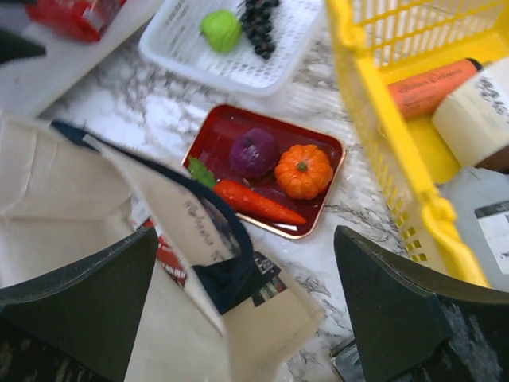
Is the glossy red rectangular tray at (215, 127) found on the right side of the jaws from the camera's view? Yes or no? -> No
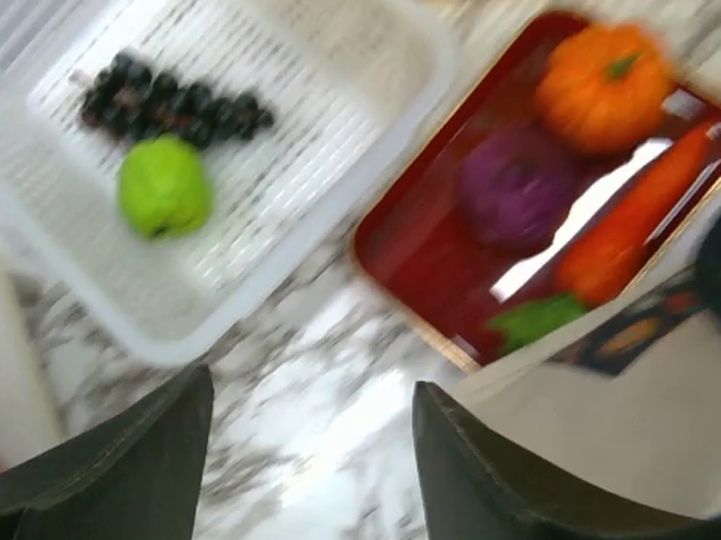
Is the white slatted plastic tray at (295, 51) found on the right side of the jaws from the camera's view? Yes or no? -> No
